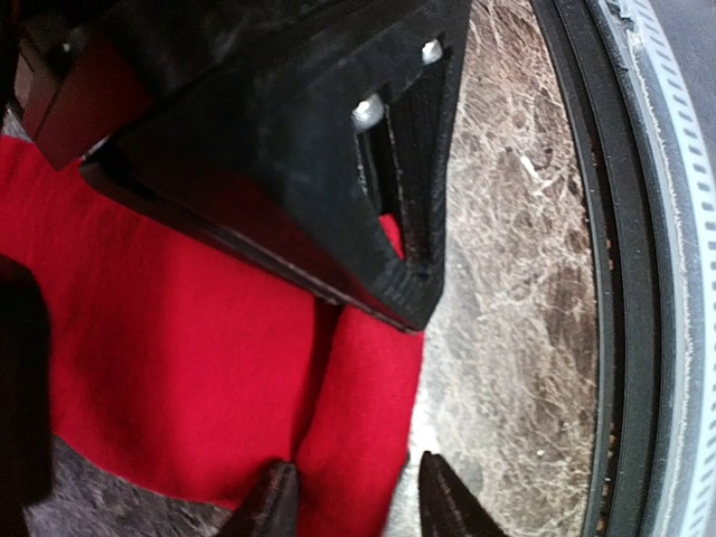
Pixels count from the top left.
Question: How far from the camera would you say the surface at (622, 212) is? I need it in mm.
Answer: 132 millimetres

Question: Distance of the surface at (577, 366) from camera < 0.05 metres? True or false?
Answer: false

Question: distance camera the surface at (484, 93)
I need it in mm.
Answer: 124 millimetres

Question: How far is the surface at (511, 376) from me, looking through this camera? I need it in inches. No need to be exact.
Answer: 4 inches

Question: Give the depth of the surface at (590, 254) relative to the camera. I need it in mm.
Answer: 125 millimetres

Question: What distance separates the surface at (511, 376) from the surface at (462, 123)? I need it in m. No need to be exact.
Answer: 0.09 metres

